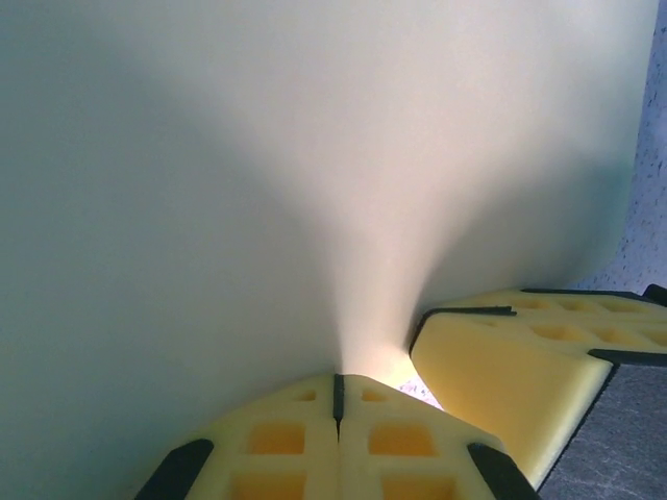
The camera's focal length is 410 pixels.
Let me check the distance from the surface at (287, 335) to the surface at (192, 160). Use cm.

The distance is about 3.8cm.

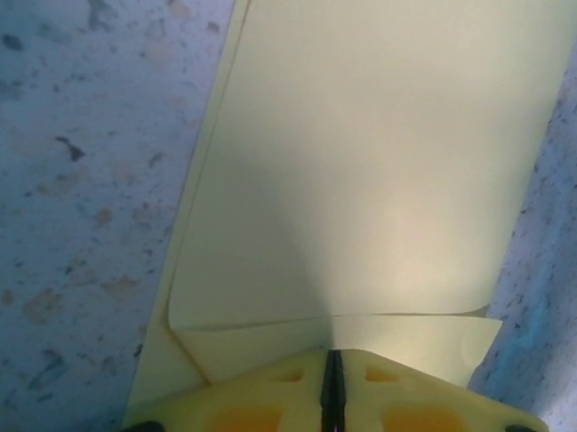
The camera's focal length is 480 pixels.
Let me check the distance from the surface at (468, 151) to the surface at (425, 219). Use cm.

The distance is about 1.9cm.

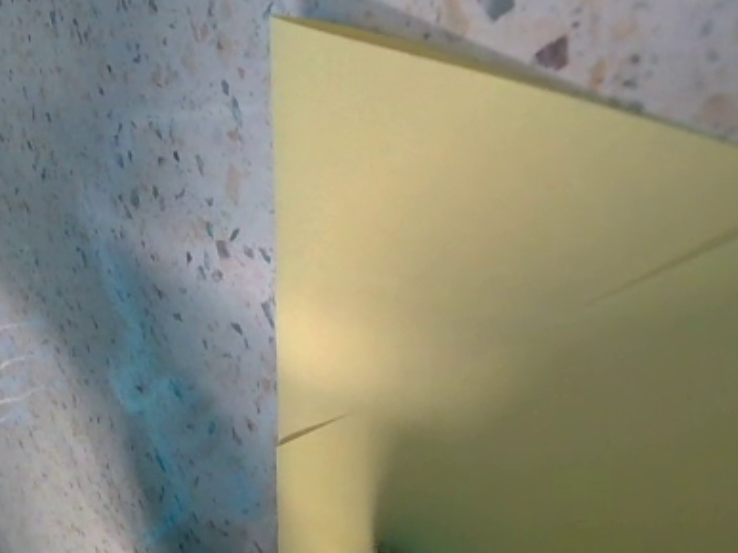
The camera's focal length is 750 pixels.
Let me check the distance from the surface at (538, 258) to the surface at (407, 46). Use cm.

The distance is about 2.2cm.

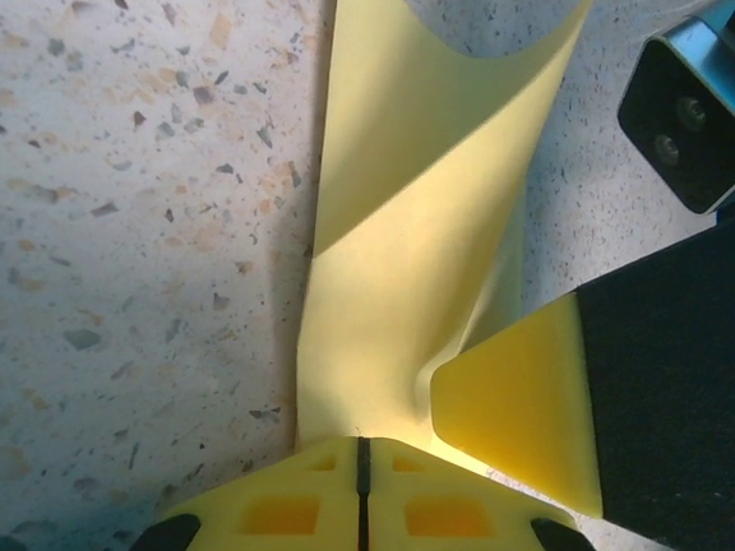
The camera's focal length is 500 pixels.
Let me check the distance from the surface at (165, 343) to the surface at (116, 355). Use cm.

The distance is about 0.7cm.

